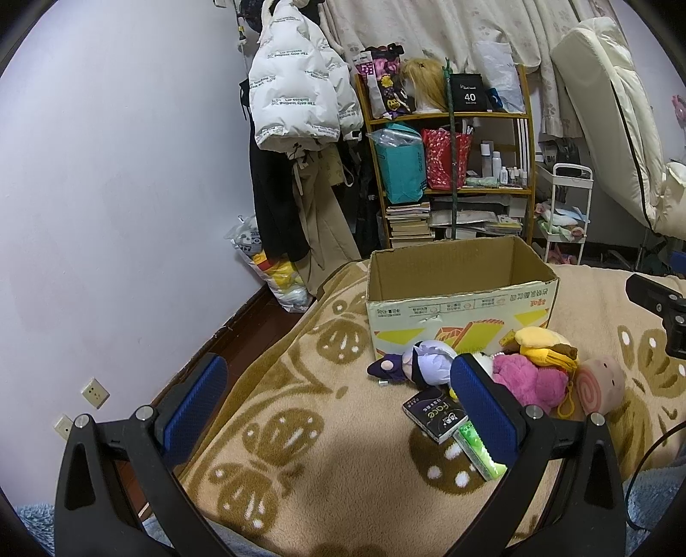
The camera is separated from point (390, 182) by 99.8 centimeters.
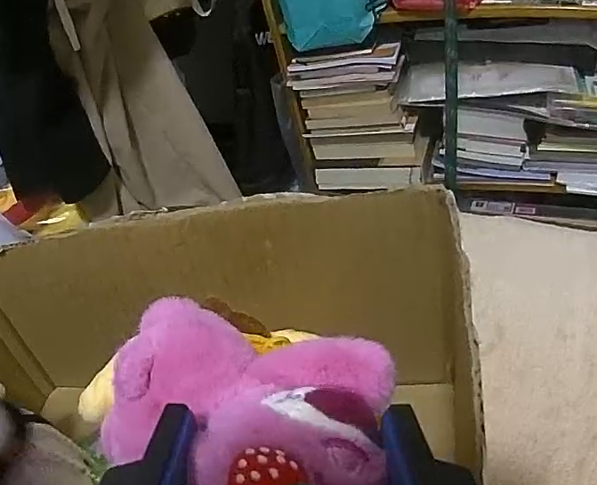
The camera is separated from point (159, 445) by 9.8 centimeters.
